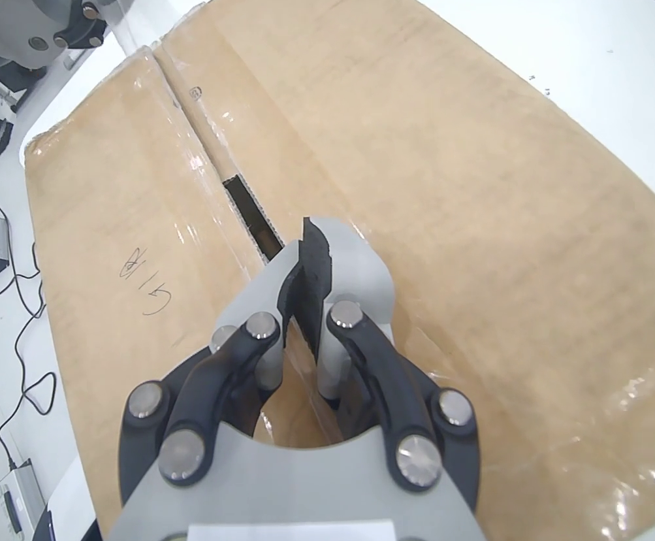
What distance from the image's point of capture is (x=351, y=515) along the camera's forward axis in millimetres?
52

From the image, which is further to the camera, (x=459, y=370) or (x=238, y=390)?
(x=459, y=370)

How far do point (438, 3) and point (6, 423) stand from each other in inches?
70.08

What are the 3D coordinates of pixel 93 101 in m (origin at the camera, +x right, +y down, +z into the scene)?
(-0.144, -0.102, 0.169)

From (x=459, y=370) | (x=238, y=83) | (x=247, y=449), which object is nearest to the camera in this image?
(x=247, y=449)

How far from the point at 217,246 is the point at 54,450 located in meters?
1.41

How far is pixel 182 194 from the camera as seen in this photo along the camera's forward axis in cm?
13.9

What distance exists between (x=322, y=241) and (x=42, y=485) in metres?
1.52

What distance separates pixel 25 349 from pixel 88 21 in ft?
4.86

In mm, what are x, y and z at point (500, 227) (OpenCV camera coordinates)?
(59, -14, 109)

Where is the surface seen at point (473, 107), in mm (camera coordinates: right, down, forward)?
(56, -63, 118)

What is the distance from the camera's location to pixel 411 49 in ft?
0.42

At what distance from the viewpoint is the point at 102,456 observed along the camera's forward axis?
0.12 meters

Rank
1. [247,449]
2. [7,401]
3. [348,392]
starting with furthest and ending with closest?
[7,401] → [348,392] → [247,449]

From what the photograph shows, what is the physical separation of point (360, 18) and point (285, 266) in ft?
0.41

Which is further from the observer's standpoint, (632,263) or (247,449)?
(632,263)

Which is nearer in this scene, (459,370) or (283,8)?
(459,370)

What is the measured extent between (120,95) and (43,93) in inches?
82.80

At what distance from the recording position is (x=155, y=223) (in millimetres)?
139

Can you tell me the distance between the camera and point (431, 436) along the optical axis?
0.211ft

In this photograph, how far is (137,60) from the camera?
6.64 inches

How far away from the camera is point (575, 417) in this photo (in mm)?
95

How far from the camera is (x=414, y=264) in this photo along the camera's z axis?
113mm
